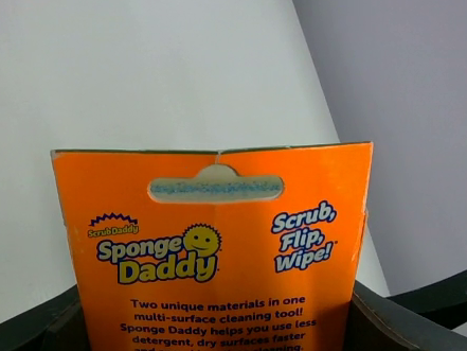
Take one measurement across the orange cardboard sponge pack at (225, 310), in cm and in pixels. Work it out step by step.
Actual size ≈ 6.3 cm
Edge pixels: (85, 314), (347, 307)
Apparent size = sqrt((347 - 85)^2 + (314 - 307)^2) = 262 px
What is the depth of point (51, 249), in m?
0.340
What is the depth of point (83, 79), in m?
0.400
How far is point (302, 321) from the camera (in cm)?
9.8
